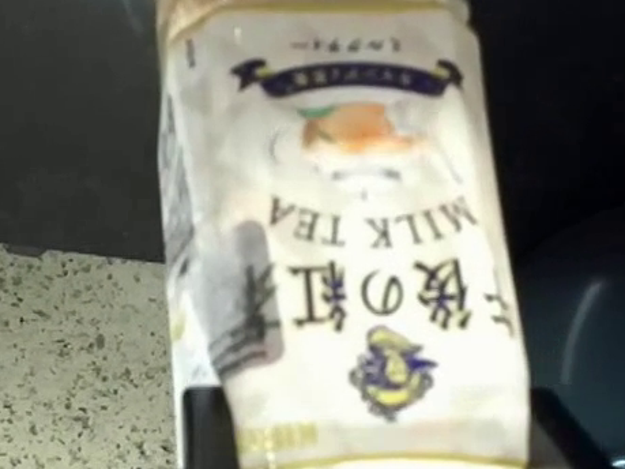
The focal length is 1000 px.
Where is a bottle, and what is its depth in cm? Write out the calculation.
Location: (335, 251)
Edge pixels: (168, 271), (505, 246)
Span in pixels = √((505 − 168)² + (271 − 246)²) = 338 px
Physical span ≈ 5.5 cm
Distance = focal length × physical span / span in pixels = 1000 × 5.5 / 338 = 16.3 cm
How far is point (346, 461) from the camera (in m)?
0.144
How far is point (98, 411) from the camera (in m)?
0.501
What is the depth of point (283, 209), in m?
0.155
